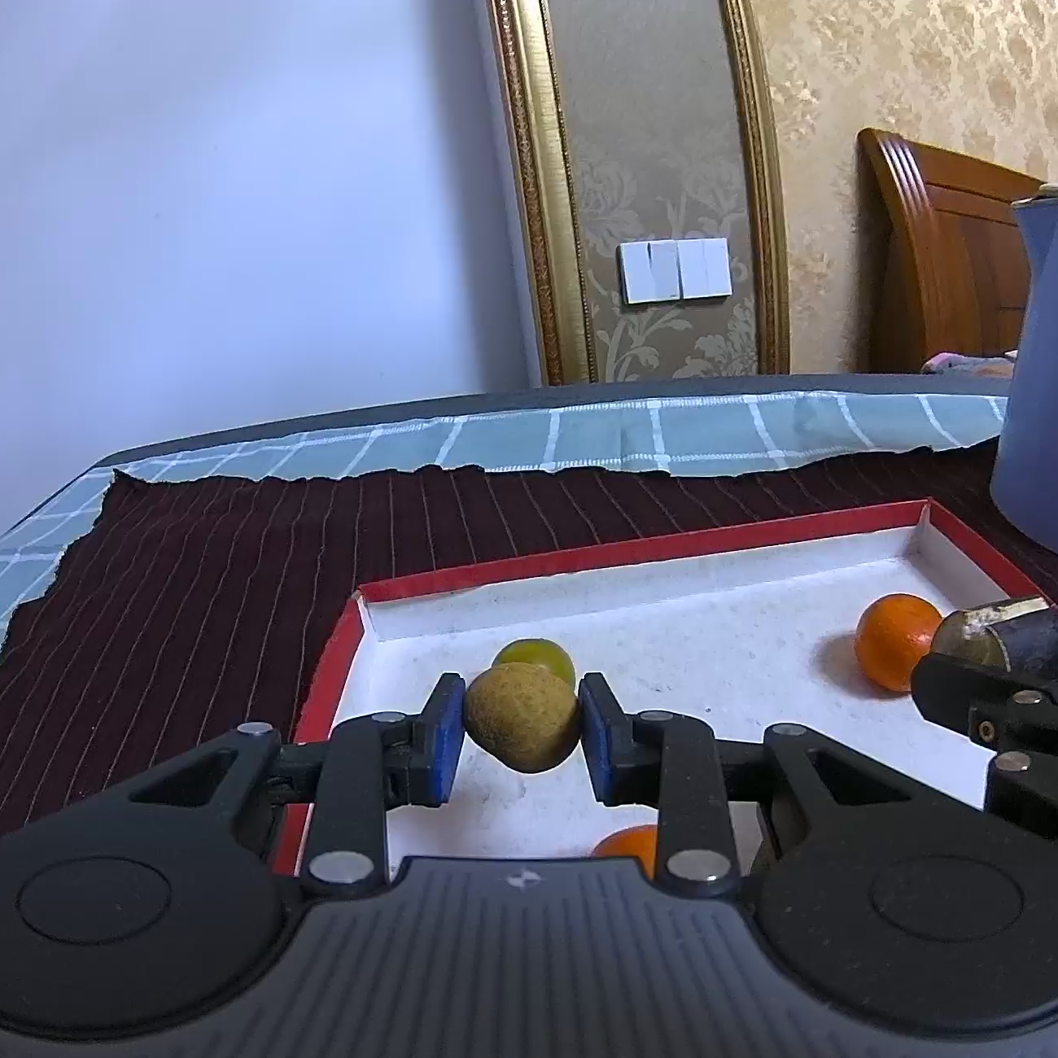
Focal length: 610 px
The real width of the tan round fruit at <520, 710> is roughly 28 mm.
Of the tan round fruit at <520, 710> and the red-rimmed white tray, the shallower in depth is the tan round fruit.
